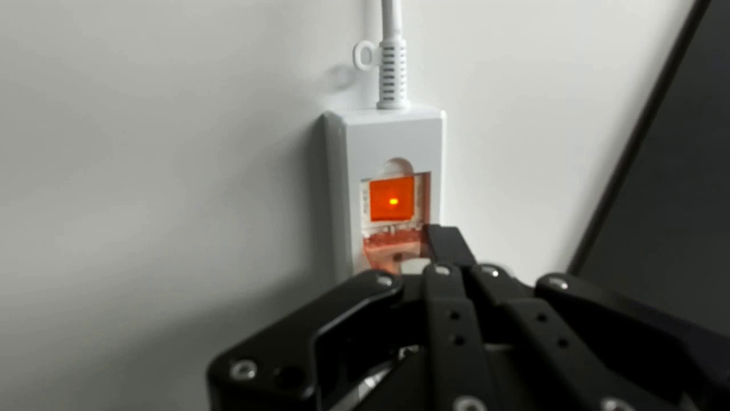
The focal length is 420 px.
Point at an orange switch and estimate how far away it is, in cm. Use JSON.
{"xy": [391, 192], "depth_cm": 18.6}
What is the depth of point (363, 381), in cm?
11.7
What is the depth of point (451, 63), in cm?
21.3
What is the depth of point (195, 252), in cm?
21.0
